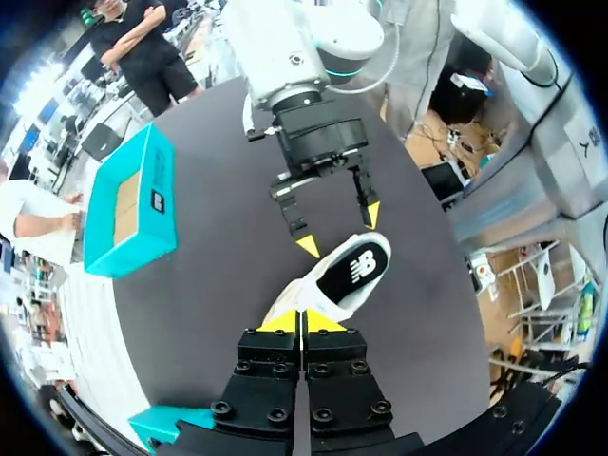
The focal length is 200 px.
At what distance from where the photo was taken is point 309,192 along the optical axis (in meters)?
0.45

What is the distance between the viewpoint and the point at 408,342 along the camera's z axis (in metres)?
0.33

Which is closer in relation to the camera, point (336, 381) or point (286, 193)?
point (336, 381)

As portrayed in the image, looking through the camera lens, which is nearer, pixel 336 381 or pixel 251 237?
pixel 336 381

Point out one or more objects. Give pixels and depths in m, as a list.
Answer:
- shoe (342, 278): 0.326 m

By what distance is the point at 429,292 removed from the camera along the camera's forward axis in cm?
36.1

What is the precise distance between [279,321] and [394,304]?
348mm

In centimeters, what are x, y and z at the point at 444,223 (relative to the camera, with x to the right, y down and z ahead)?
(34.3, -2.1, 40.0)

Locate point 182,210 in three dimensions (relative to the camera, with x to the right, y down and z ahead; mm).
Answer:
(-315, -58, 461)

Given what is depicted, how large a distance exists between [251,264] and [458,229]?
0.79 metres

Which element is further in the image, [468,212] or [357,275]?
[468,212]

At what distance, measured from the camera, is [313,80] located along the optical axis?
0.17 metres

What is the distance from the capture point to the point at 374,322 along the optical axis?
356 mm

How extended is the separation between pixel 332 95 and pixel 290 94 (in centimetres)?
48.9

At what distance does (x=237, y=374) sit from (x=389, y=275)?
379mm

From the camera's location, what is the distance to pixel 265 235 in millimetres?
425

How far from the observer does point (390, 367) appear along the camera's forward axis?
1.057 ft

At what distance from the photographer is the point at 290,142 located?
17.7 cm
